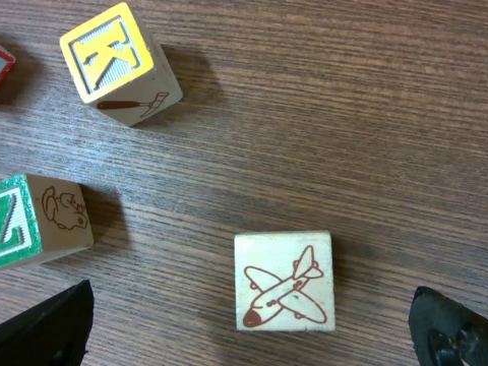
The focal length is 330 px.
Question: Report the horizontal and vertical correction that brings the gripper in line with the yellow-faced cube seen at (120, 70). Use inches. Digits only. Positive means right and up.
Answer: [-1.8, 2.3]

Question: How far ahead, along the approach direction, is the yellow-faced cube seen at (120, 70) from the gripper fingers, in inches? Digits only.
Answer: 1.9

